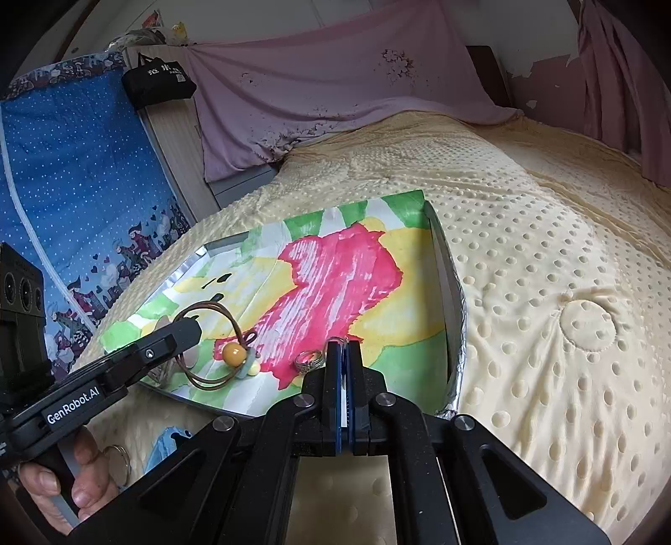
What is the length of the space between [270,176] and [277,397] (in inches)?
52.06

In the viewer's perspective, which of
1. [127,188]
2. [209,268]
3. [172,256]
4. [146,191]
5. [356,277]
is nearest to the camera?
[356,277]

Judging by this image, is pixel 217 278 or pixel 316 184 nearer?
pixel 217 278

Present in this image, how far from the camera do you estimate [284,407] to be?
7.5 centimetres

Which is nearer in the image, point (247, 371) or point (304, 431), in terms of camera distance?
point (304, 431)

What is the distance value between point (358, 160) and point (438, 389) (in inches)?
26.55

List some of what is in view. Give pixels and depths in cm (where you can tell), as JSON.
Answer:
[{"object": "bed", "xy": [545, 252], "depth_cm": 17.9}, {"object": "silver ring", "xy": [308, 361]}, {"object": "brown cord bracelet", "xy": [218, 336]}]

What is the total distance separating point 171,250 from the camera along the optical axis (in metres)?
0.52

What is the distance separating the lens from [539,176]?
41.8 centimetres

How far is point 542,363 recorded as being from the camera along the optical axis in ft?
0.36

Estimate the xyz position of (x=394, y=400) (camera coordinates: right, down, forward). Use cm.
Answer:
(1.9, 3.9, 7.7)

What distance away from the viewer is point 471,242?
0.754ft

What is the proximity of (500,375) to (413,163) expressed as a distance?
51.4 cm

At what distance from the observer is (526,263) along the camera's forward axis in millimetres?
179

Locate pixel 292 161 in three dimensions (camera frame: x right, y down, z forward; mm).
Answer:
(-211, -573, 1113)

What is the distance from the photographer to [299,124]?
1171 mm

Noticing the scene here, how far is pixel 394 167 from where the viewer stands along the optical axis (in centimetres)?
51.9

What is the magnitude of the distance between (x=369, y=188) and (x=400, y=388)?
393 mm
